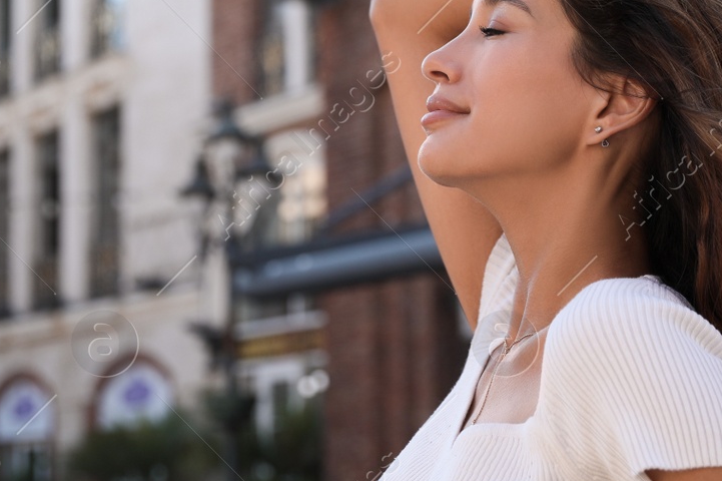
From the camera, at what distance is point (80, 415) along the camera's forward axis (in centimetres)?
2106

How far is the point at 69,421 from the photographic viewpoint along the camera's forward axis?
2127cm

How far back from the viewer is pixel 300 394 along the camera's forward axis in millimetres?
17010

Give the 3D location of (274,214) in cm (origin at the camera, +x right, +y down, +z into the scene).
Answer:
(-96, -28, 1759)

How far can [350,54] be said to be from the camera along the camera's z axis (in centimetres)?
1264

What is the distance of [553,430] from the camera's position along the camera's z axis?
1146 mm

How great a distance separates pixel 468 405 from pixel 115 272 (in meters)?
19.7

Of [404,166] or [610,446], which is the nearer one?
[610,446]

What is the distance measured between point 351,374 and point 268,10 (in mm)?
6706

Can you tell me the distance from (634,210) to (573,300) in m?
0.19

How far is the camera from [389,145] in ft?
40.3

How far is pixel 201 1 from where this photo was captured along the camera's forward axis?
1927cm

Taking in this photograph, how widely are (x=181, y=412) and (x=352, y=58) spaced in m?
6.14

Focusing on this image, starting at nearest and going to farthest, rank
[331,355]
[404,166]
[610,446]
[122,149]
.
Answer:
1. [610,446]
2. [404,166]
3. [331,355]
4. [122,149]

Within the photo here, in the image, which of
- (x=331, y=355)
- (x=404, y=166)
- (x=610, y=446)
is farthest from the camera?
(x=331, y=355)

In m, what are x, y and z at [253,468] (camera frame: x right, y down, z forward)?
(-1.04, 2.19, 15.40)

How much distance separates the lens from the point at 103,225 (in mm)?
21465

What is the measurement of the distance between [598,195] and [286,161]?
1572cm

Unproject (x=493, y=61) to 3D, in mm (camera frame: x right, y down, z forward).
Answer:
(107, -145, 1284)

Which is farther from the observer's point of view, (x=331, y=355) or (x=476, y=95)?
(x=331, y=355)

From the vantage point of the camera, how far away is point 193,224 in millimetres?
19168

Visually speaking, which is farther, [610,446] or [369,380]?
[369,380]

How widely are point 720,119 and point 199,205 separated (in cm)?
1759
